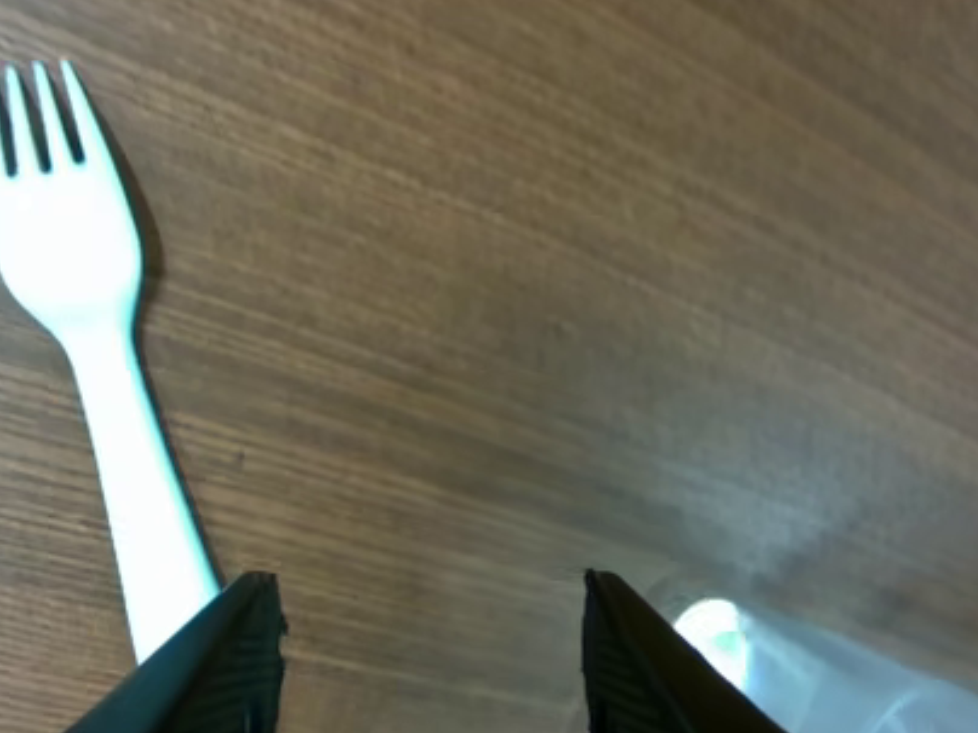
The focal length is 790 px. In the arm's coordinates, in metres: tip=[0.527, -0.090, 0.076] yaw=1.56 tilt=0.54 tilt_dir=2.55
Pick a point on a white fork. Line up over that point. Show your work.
White fork: at (56, 209)
Where the gripper would land: (311, 476)
Gap right in the picture ≈ -0.053 m
Gap up in the picture ≈ 0.057 m
Picture right, in the arm's axes = (cos(yaw), sin(yaw)) = (cos(1.56), sin(1.56)) = (0.011, 1.000)
Picture up, in the arm's axes = (-sin(yaw), cos(yaw)) = (-1.000, 0.011)
Move = gap right * picture right + gap up * picture up = -0.053 * (0.011, 1.000) + 0.057 * (-1.000, 0.011) = (-0.058, -0.052) m
Goal = tip + move = (0.527, -0.090) + (-0.058, -0.052) = (0.469, -0.142) m
Distance to move = sqrt((-0.058)^2 + (-0.052)^2) = 0.078 m
Lined up to begin with (within 0.02 m)? 0.078 >= 0.02, so no
